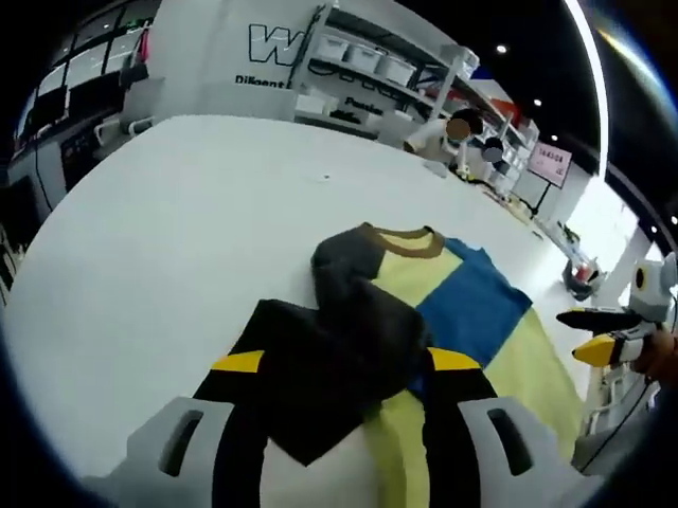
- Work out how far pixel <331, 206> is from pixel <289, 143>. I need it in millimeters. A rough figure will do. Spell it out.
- Three hundred twenty-two millimetres
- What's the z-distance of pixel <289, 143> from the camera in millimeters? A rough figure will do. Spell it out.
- Five hundred twelve millimetres
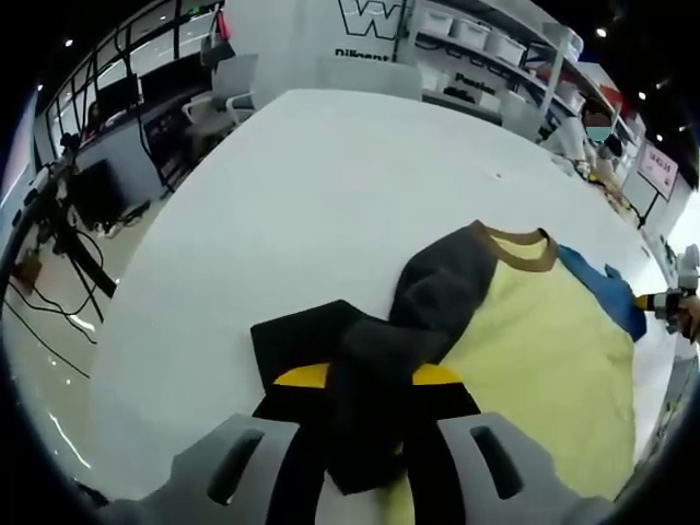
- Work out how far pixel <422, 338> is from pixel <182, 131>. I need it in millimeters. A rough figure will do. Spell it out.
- Two thousand forty-six millimetres
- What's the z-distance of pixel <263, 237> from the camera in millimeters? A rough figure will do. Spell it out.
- One hundred eighty-seven millimetres
